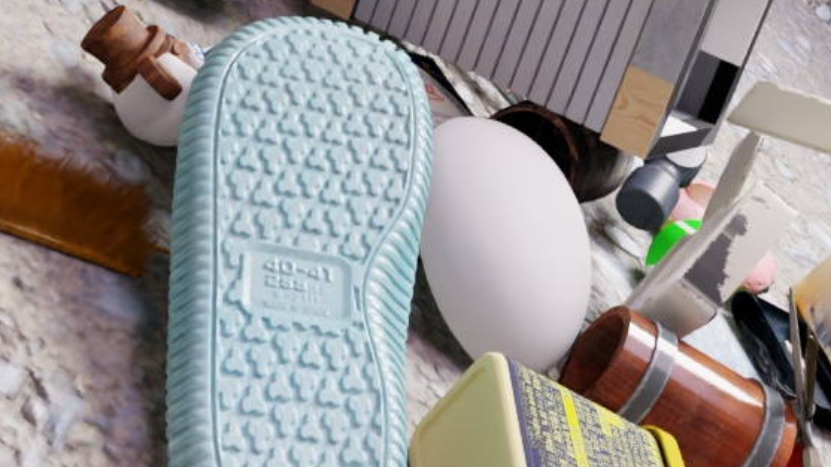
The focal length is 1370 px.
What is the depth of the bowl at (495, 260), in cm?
74.4
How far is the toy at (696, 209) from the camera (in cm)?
108.7
